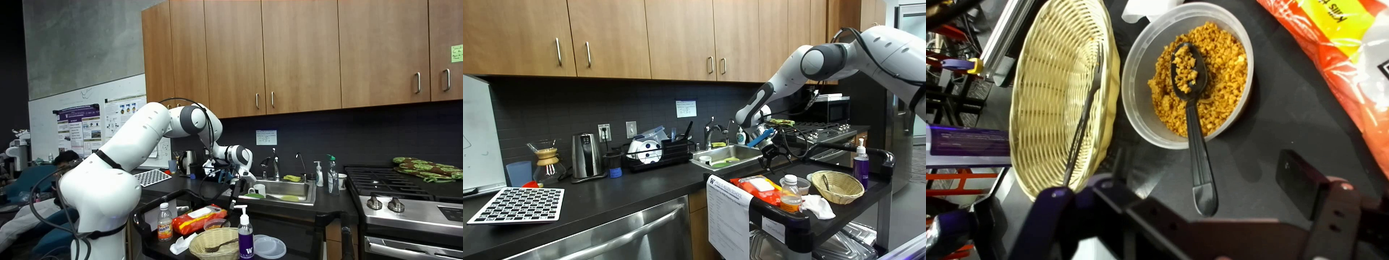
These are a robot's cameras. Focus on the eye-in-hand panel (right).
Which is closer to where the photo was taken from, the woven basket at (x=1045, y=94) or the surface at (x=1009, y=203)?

The nearer one is the woven basket at (x=1045, y=94).

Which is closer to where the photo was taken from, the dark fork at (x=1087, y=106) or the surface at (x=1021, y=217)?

The nearer one is the dark fork at (x=1087, y=106).

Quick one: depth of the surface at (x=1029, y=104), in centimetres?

That's 33.3 centimetres.

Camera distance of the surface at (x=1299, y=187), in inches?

About 5.4 inches from the camera.

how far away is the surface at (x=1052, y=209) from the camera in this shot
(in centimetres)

The surface at (x=1052, y=209) sits about 9.6 centimetres away.

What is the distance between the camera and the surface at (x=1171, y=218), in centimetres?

The surface at (x=1171, y=218) sits about 8.6 centimetres away.

